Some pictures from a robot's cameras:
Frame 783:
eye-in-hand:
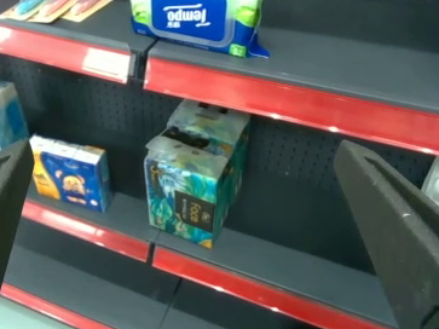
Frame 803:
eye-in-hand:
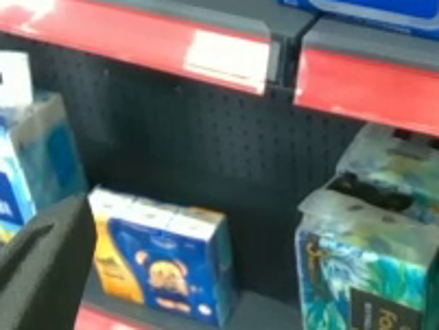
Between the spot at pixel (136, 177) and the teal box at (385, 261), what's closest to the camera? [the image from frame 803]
The teal box at (385, 261)
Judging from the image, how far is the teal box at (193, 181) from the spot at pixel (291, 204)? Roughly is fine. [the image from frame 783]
278 mm
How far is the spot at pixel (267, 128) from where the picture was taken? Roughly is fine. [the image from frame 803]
878 mm
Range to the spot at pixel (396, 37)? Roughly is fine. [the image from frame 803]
478 mm
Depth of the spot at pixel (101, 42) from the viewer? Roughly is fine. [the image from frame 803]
556 mm
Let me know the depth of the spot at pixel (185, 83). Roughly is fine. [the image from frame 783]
463 mm
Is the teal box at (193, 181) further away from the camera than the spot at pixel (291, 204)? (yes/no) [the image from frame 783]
No
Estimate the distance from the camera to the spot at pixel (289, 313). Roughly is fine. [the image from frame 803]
770 mm
